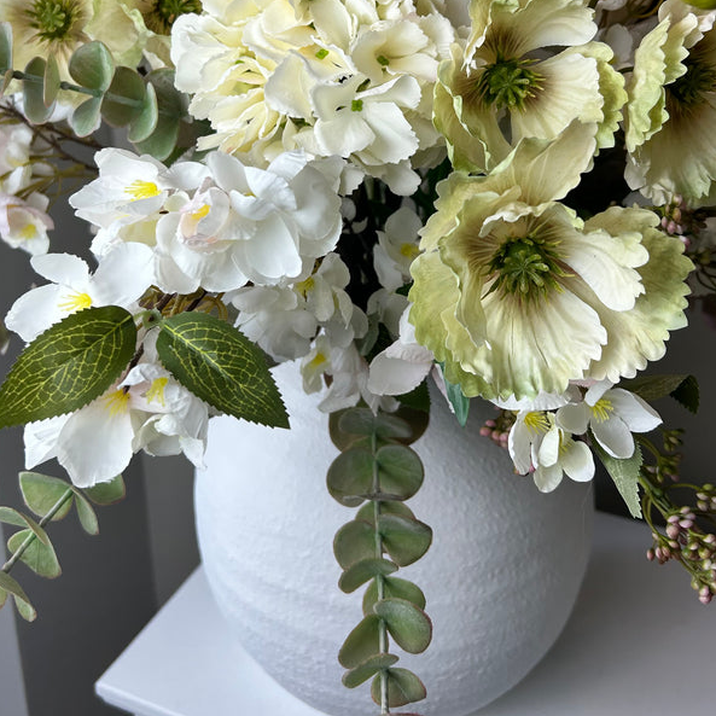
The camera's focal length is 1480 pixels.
measured depth of the white ceramic vase - 0.870 metres
3D dist the white ceramic vase at (461, 570) to the green serrated leaf at (67, 366) - 0.323 metres
the small white flower with yellow center at (80, 287) distance from viewpoint - 0.693 metres
the white hydrangea bloom at (324, 38) depth estimate - 0.703 metres
Distance (the spot at (505, 319), the small white flower with yellow center at (80, 287)) - 0.198 metres
the green serrated leaf at (67, 366) distance to camera - 0.652 metres
the spot at (639, 629) or the spot at (238, 132) in front - the spot at (238, 132)
range to the spot at (505, 319) - 0.681 metres
